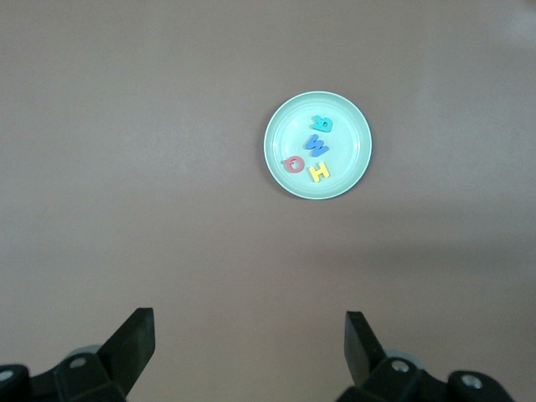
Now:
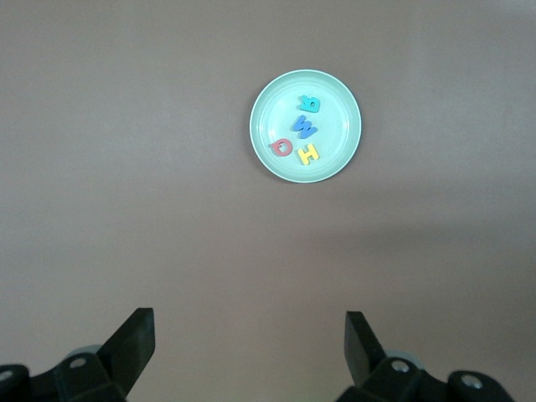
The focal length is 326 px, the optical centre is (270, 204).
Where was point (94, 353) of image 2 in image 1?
on the gripper
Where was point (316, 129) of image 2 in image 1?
[328, 148]
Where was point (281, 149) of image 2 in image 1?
[293, 166]
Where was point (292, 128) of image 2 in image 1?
[305, 146]
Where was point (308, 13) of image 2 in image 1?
[324, 39]
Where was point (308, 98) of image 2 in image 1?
[321, 118]
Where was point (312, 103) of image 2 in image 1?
[325, 123]
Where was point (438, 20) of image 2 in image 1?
[448, 49]
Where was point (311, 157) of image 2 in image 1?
[321, 174]
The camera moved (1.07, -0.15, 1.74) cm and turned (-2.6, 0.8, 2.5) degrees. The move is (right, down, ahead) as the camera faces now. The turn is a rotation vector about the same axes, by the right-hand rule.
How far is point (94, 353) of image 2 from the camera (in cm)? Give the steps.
Match in image 1: it moves with the camera, so can't triangulate
Depth ≈ 11.3 cm
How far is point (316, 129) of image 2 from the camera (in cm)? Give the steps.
Match in image 1: (328, 148)
Lens distortion: small
With the camera's turn undone = (328, 148) rotated by (2.6, -0.8, -2.5) degrees = (321, 130)
Disparity in x = 321 - 316 = 5 px, too small to triangulate
Depth ≈ 59.9 cm
